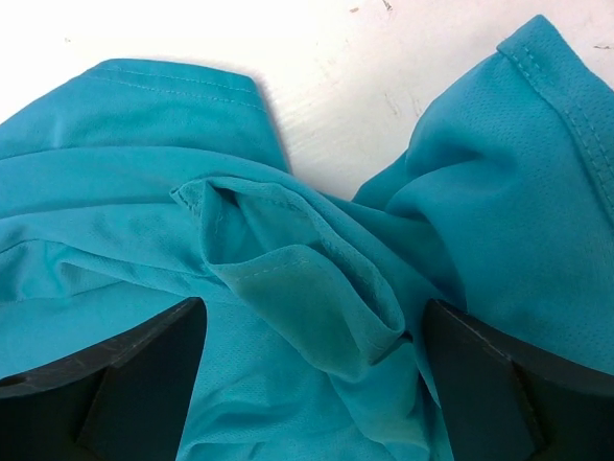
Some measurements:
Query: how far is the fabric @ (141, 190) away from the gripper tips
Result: 11.7 cm.
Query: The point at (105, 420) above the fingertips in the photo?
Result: No.
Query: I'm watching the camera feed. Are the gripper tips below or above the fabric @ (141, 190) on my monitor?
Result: Below.
